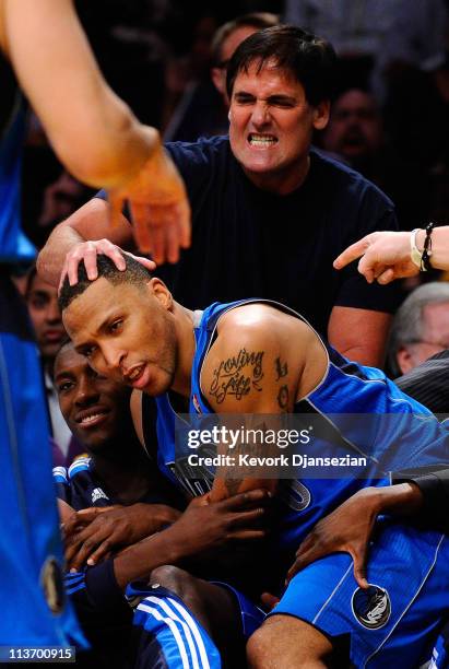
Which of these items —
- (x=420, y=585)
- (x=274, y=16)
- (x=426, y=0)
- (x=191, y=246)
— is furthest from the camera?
(x=426, y=0)

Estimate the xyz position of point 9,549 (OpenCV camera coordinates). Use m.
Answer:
(-0.31, 0.31, 3.53)

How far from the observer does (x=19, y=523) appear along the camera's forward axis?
3.53 m

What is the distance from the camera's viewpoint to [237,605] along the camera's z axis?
5695mm

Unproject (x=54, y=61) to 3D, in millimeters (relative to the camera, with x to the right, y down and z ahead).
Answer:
(-232, -372, 3361)

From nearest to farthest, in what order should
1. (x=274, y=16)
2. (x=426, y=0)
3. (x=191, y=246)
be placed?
(x=191, y=246), (x=274, y=16), (x=426, y=0)

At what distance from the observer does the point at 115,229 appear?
7.15 m

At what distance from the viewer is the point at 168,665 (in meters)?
5.04

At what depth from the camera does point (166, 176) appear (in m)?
3.77

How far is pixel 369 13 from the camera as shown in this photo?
39.8 ft

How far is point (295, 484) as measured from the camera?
18.8ft

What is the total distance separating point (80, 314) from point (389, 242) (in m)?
0.75

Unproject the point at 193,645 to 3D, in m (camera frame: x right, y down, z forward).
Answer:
(-0.06, 0.64, 5.10)

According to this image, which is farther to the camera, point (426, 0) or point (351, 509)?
point (426, 0)

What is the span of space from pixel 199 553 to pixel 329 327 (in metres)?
1.91

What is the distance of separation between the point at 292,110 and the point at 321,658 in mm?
2547

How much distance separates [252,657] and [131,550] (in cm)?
69

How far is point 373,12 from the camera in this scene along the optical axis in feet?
39.7

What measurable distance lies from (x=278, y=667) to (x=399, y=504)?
0.69 meters

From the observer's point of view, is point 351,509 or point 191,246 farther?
point 191,246

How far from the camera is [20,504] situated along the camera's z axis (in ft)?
11.6

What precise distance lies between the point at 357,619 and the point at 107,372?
0.85m

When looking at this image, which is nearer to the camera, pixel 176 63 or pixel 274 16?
pixel 274 16
